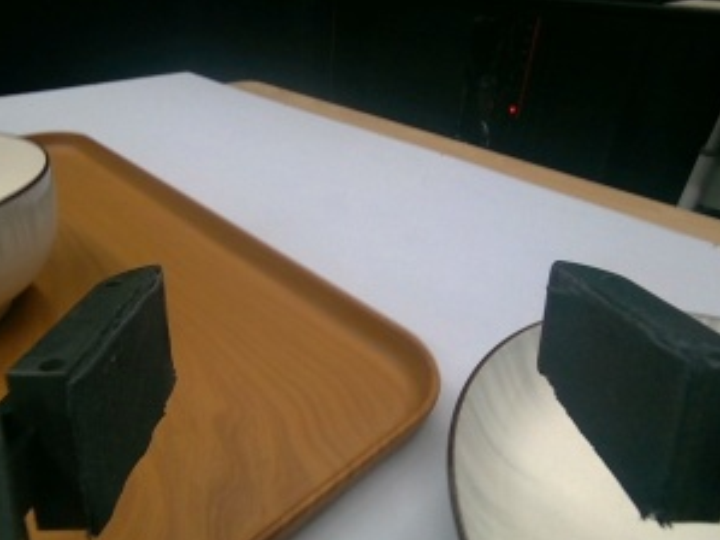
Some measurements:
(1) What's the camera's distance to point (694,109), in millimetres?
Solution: 1668mm
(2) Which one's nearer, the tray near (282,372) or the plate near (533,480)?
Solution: The plate
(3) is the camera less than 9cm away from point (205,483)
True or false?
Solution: False
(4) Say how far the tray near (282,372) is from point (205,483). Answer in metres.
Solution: 0.06m
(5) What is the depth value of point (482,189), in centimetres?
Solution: 39cm
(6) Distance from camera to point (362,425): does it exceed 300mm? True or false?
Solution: False
